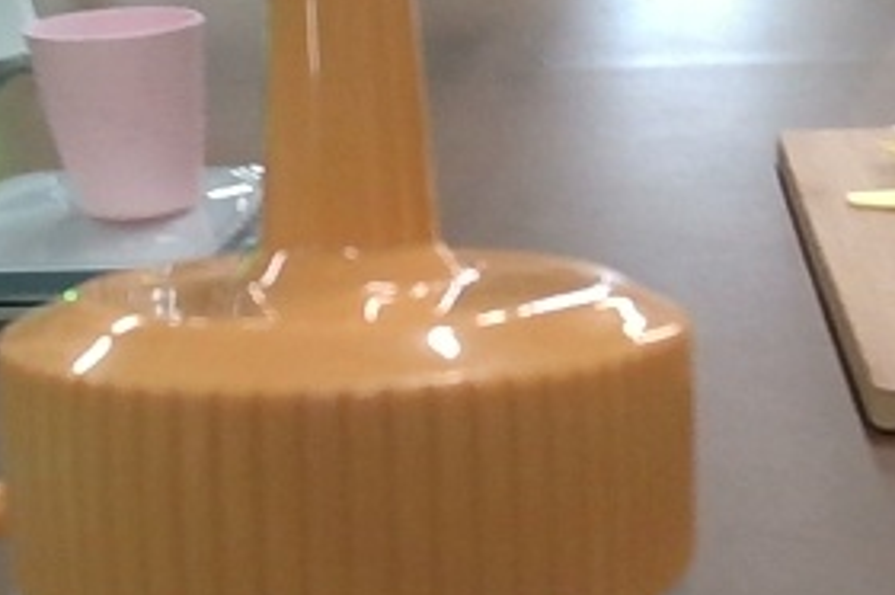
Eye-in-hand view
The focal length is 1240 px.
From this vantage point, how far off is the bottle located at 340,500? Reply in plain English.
The distance from the camera to the bottle located at 340,500 is 7 cm.
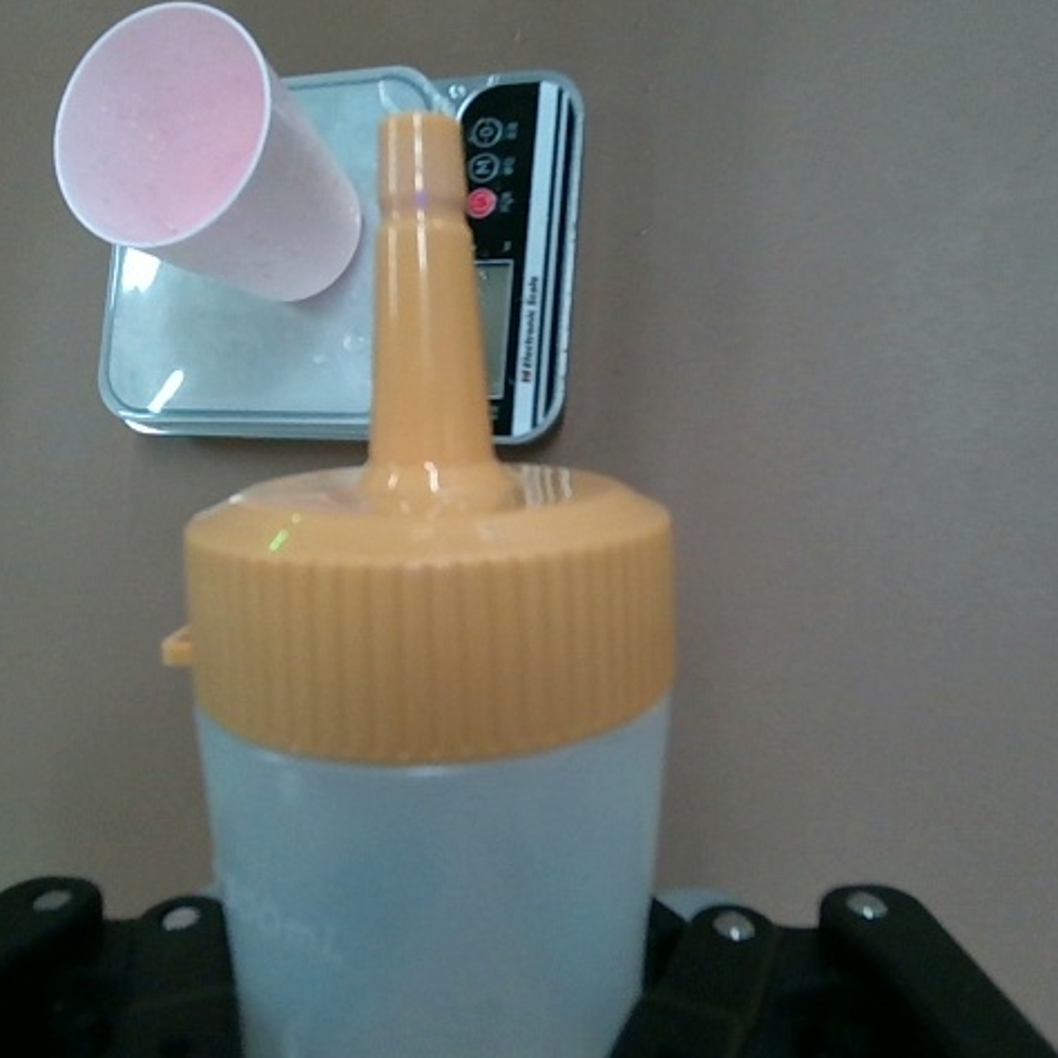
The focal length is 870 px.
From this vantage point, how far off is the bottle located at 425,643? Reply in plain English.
The distance from the camera to the bottle located at 425,643 is 7 cm.
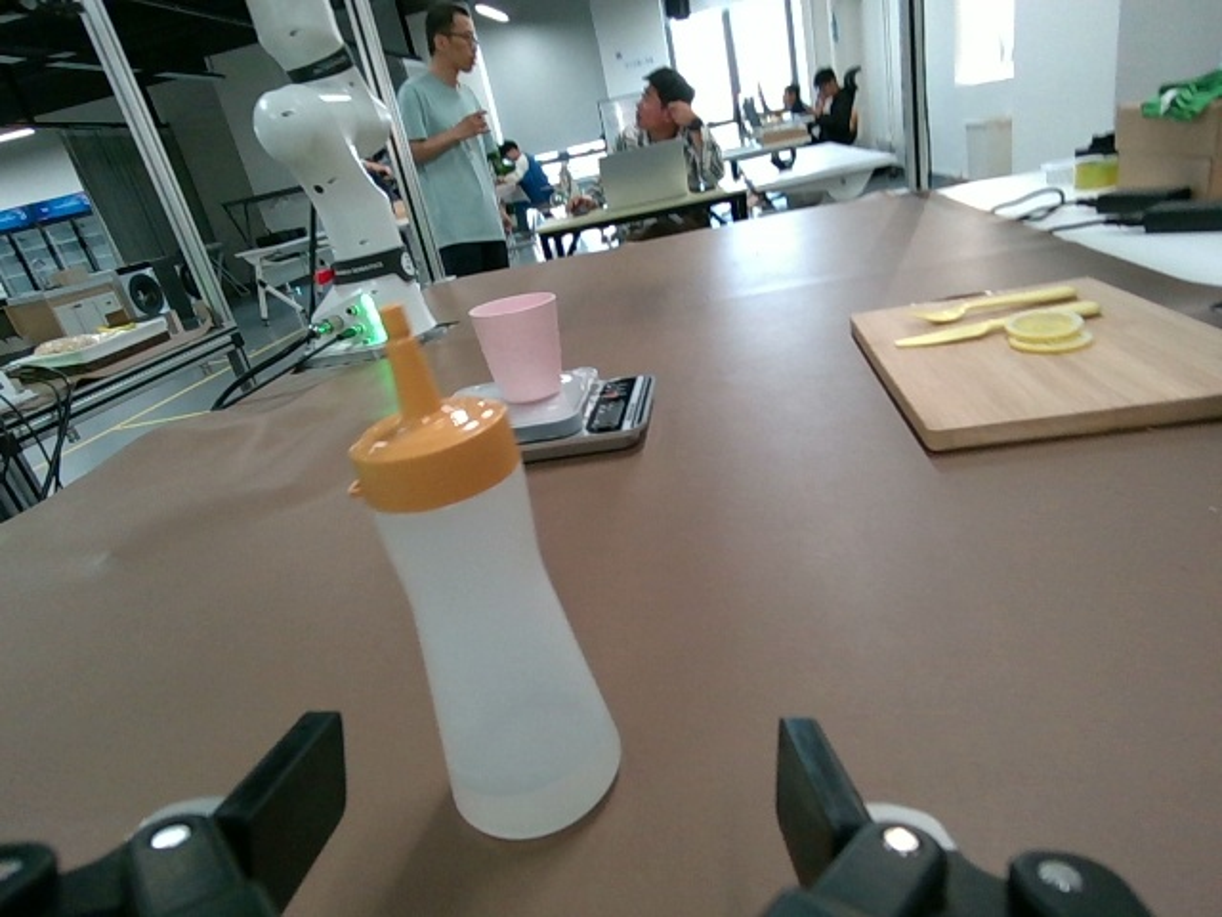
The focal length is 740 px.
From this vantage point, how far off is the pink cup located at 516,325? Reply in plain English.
The distance from the camera to the pink cup located at 516,325 is 62 cm.
